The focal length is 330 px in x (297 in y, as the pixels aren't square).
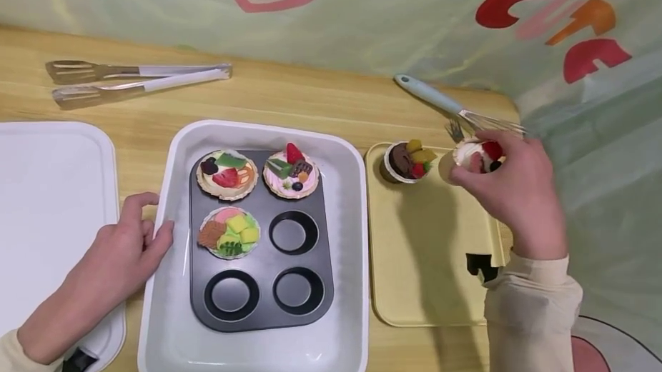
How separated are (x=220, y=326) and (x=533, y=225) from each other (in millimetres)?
346

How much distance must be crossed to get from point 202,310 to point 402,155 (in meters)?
0.348

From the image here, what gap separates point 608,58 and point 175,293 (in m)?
0.665

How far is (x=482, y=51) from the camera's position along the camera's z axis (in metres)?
0.573

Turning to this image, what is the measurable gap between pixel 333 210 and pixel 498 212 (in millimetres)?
215

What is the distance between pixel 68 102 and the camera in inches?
16.46

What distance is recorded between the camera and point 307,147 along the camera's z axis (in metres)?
0.478

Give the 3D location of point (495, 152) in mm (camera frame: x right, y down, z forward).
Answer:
(189, -42, 428)

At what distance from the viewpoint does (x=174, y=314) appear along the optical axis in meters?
0.368

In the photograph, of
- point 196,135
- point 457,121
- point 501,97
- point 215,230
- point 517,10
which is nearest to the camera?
point 215,230

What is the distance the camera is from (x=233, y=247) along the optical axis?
1.190 ft

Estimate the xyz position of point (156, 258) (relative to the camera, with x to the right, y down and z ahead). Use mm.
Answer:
(-179, 82, 318)

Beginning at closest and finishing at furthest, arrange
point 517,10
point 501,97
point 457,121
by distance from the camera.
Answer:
point 517,10
point 457,121
point 501,97

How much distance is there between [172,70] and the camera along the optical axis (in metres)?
0.470

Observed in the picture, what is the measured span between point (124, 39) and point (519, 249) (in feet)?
1.891

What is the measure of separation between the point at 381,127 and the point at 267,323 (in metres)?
0.380

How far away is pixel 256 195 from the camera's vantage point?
430mm

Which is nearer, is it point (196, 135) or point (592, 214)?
point (196, 135)

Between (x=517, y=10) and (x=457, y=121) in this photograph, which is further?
(x=457, y=121)

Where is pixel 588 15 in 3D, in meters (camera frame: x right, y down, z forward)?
(0.333, -0.246, 0.516)

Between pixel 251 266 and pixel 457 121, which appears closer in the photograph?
pixel 251 266

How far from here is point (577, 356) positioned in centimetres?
51.7

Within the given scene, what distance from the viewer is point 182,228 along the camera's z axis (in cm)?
40.7
